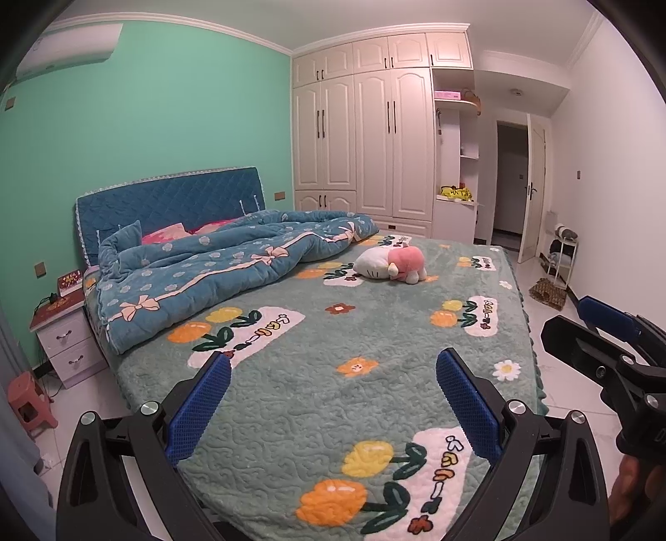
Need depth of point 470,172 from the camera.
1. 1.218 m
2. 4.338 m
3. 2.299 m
3.
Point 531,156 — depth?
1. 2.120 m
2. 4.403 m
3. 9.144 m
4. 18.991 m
1.
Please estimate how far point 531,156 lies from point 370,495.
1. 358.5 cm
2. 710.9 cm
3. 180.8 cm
1.
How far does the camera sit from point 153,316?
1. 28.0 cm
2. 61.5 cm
2.
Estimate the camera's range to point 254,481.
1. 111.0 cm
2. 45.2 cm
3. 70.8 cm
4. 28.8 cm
4.
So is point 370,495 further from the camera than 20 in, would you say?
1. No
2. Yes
1.
